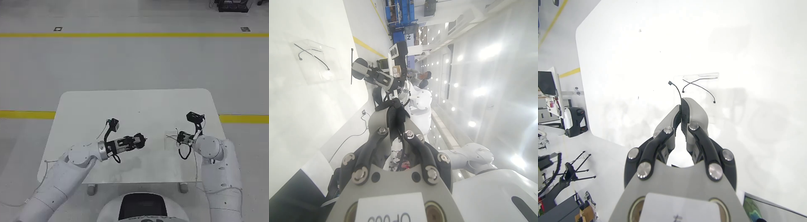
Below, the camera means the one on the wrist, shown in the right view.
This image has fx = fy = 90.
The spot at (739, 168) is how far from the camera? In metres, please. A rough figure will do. 0.20m
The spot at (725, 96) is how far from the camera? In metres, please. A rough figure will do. 0.19m
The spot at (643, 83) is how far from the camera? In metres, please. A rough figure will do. 0.31m
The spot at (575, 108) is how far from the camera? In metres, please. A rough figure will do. 2.15m
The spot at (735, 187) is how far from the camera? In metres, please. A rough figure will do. 0.06m
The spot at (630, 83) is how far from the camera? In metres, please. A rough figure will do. 0.34m
